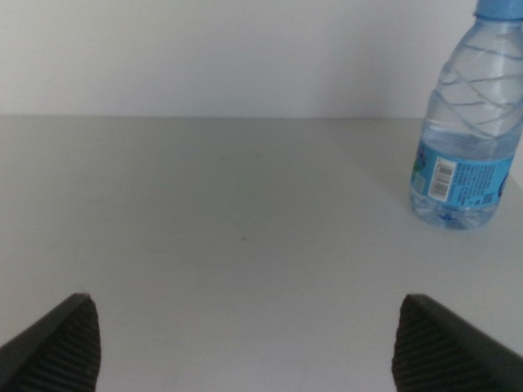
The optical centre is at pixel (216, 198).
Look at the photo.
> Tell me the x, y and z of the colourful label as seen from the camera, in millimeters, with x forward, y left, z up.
(344, -169, 12)
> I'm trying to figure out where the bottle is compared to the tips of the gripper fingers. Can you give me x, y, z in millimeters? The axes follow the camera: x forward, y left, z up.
(205, -163, 90)
